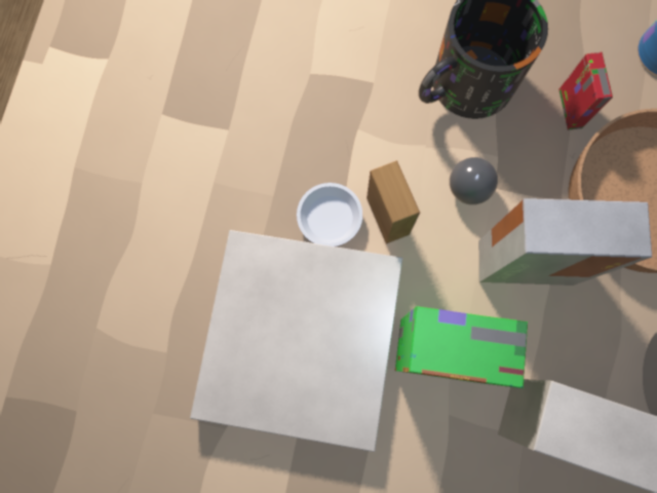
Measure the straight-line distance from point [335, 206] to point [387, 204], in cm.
Around 8.2 centimetres.
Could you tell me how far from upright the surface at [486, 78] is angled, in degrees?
Around 0°.
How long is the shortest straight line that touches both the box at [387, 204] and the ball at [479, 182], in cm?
Around 4.4 centimetres.
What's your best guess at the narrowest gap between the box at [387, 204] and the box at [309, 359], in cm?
Around 1.4 centimetres.
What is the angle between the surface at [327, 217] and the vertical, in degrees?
Around 90°.
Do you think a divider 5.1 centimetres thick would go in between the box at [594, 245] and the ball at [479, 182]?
No.
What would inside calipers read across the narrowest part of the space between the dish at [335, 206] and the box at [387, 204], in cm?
Around 0.8 centimetres.
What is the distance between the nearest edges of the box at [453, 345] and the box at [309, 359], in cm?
Around 0.7 centimetres.
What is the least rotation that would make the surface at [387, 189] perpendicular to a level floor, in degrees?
Around 90°.
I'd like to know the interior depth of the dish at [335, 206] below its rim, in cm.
Around 1.1 centimetres.
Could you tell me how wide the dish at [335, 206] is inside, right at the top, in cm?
Around 5.0 centimetres.
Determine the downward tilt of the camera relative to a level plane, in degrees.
Around 78°.
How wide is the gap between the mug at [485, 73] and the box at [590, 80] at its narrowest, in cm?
Around 3.8 centimetres.
